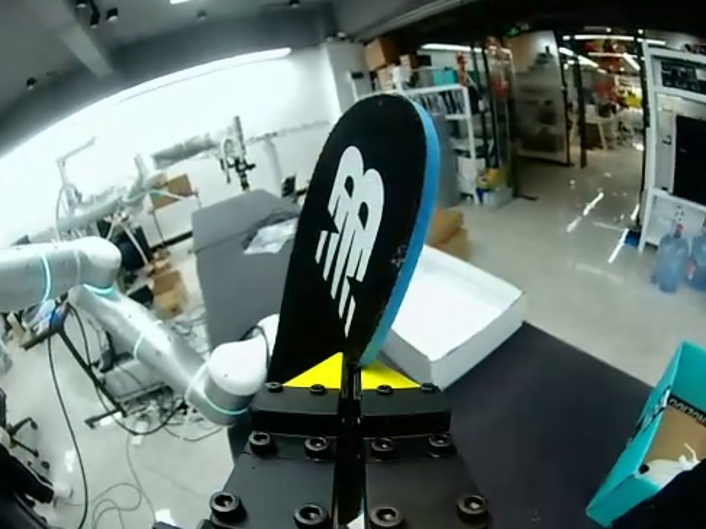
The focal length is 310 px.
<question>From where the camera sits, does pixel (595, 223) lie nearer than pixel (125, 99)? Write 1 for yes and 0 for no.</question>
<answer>1</answer>
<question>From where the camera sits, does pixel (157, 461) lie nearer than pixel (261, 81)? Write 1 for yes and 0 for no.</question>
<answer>1</answer>
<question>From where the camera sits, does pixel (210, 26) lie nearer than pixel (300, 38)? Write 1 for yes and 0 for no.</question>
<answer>1</answer>
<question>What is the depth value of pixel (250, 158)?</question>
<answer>3.90 m</answer>
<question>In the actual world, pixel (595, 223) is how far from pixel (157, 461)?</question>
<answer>4.02 m</answer>
